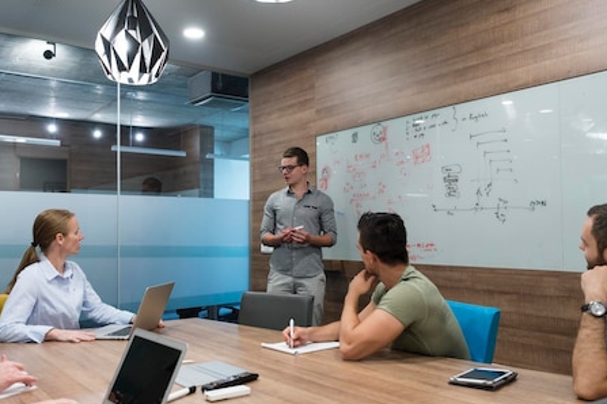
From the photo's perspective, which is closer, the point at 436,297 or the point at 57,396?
the point at 57,396

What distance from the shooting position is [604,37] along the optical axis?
3057mm

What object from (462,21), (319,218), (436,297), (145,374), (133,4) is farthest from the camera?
(319,218)

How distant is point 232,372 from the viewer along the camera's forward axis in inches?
71.7

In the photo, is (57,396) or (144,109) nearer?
(57,396)

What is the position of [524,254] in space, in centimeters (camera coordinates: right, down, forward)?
(132, 31, 338)

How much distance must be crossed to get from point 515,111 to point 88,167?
3475 millimetres

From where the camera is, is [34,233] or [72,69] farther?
[72,69]

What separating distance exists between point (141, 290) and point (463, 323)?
11.4 ft

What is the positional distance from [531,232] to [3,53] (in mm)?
4338

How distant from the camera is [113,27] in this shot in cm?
249

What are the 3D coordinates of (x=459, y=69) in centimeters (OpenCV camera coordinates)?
(104, -88, 378)

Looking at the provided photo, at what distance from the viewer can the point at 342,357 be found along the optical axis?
2008 millimetres

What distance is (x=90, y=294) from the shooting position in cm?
297

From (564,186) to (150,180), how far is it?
3.48 metres

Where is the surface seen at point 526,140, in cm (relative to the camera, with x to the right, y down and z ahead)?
(133, -37, 340)

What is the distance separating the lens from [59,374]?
73.3 inches

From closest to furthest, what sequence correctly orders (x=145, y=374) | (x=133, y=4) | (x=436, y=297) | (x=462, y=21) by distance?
(x=145, y=374)
(x=436, y=297)
(x=133, y=4)
(x=462, y=21)

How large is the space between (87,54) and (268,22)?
67.4 inches

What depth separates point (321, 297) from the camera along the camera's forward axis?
4490 mm

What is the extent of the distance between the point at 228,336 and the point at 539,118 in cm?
219

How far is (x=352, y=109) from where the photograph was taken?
458 cm

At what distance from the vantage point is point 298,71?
516 centimetres
